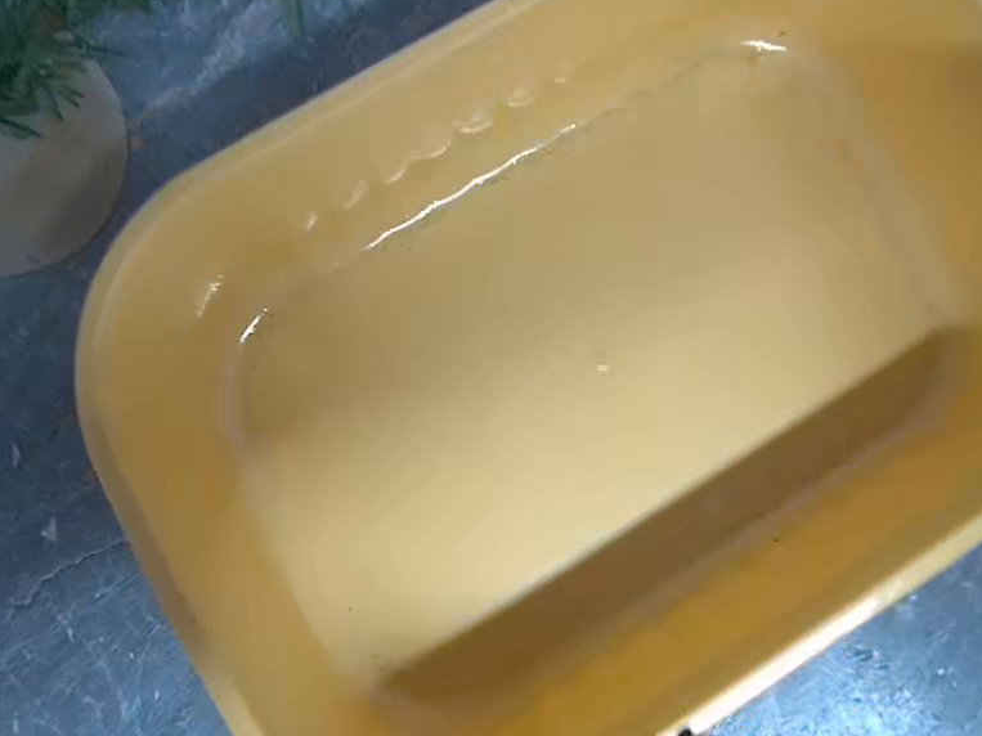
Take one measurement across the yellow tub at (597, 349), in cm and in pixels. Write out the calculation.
Real span ~ 16.9 cm
Edge pixels: (435, 35), (785, 672)
Apparent span = sqrt((785 - 435)**2 + (672 - 35)**2) = 727 px
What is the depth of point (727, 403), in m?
0.27
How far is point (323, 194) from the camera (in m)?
0.25
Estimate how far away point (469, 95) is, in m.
0.24
